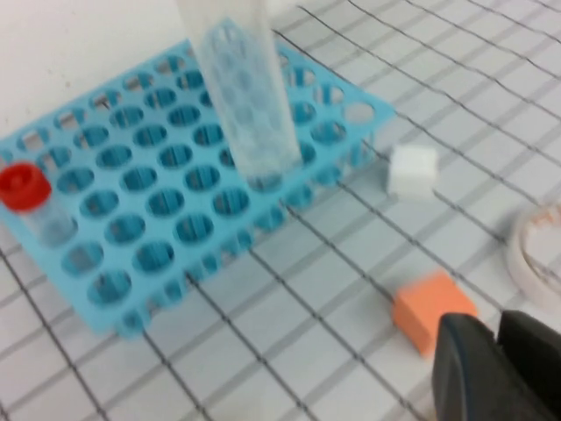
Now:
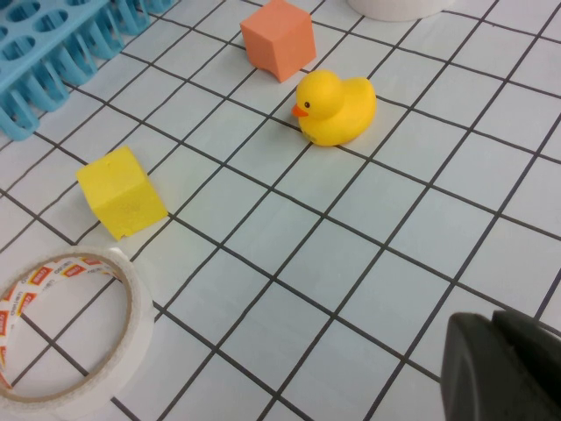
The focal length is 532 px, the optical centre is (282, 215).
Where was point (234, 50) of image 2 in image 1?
[372, 292]
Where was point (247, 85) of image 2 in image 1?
[383, 351]
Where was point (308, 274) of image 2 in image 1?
out of view
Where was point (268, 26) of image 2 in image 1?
[428, 313]
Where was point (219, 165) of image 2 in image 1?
out of view
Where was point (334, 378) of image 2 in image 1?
out of view
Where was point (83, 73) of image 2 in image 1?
[208, 274]
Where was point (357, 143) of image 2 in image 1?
out of view
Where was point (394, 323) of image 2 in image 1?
out of view
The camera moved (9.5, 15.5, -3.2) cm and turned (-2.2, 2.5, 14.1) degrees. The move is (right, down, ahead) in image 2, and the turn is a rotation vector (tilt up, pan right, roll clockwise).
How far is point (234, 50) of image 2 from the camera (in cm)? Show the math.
In image 1: (372, 292)
Lens distortion: small
With the camera's turn undone = (372, 292) rotated by (2.2, -2.5, -14.1) degrees = (362, 250)
Shift in y = 250 - 50 = 200 px
Pixels from centre = 250 - 215 = 35 px
Depth = (focal length * move down - pixels from centre * move ahead) / shift = (532 * 15.5 - 35 * (-3.2)) / 200 = (8246 - (-112)) / 200 = 8358 / 200 = 41.8 cm
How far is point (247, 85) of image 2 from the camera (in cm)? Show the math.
In image 1: (383, 351)
Lens distortion: small
With the camera's turn undone = (383, 351) rotated by (2.2, -2.5, -14.1) degrees = (386, 303)
Shift in y = 303 - 85 = 218 px
Pixels from centre = 303 - 215 = 88 px
Depth = (focal length * move down - pixels from centre * move ahead) / shift = (532 * 15.5 - 88 * (-3.2)) / 218 = (8246 - (-281.6)) / 218 = 8527.6 / 218 = 39.1 cm
